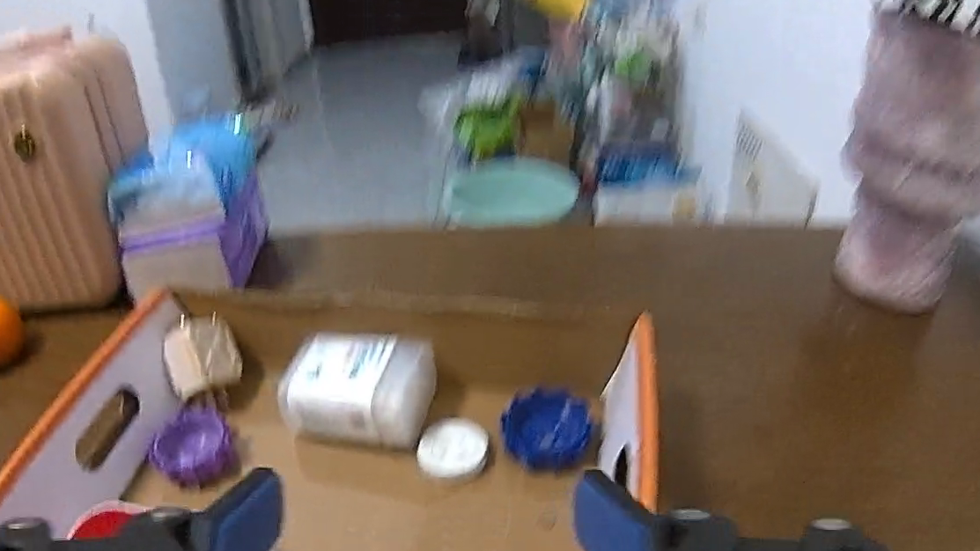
**Question:** Give a pixel on a purple ridged lid, and its distance along the optical axis in cm. Write "skip" for anything that's not in the picture.
**Answer:** (195, 444), 38.6 centimeters

**Question:** Locate a white plastic container with one point. Write "skip" for anything that's not in the picture.
**Answer:** (357, 386)

**Question:** Give a pixel on a blue ridged lid, and its distance along the optical axis in cm. Write "skip" for anything that's not in the picture.
**Answer:** (550, 427), 37.3 centimeters

